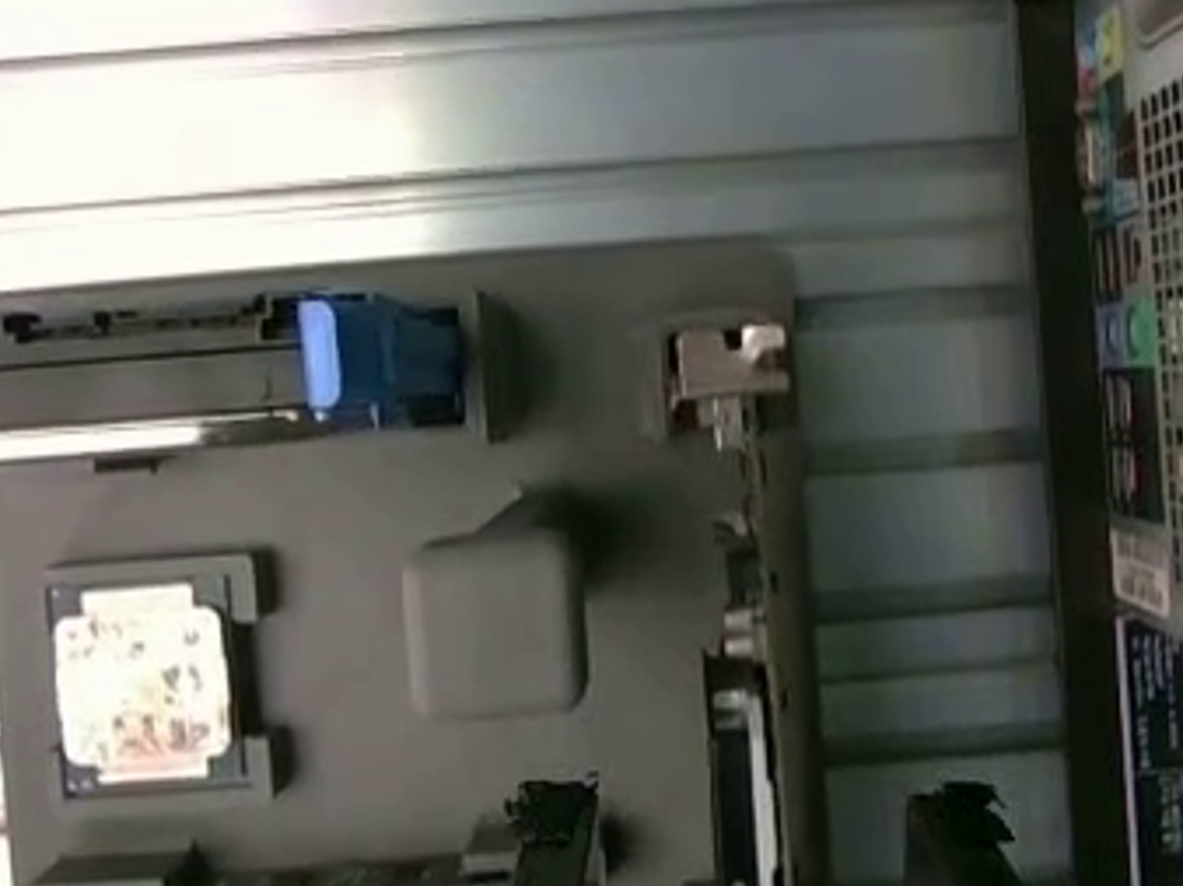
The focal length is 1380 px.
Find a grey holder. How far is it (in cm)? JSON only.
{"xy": [491, 618], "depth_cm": 22.6}
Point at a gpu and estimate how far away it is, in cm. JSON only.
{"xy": [750, 877], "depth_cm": 29.3}
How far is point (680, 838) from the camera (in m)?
0.37
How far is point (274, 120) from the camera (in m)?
0.37
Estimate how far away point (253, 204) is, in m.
0.37
